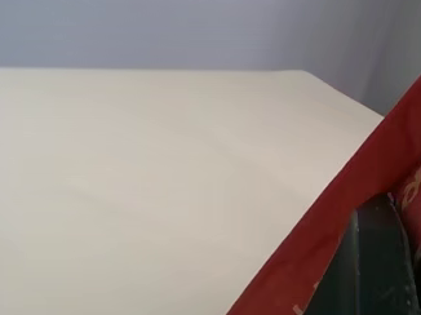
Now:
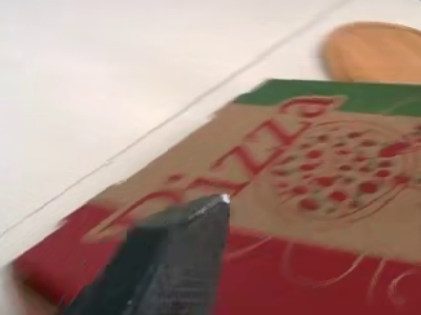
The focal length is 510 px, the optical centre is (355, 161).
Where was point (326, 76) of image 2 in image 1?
out of view
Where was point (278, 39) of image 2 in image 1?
hidden
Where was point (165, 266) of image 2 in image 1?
on the gripper
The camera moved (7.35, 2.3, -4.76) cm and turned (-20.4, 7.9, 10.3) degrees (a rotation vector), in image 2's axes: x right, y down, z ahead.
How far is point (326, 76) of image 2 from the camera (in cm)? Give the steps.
In image 1: out of view, so can't triangulate
Depth by eye ≈ 49.9 cm
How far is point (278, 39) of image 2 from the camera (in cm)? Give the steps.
In image 1: hidden, so can't triangulate
Depth by eye ≈ 53.1 cm
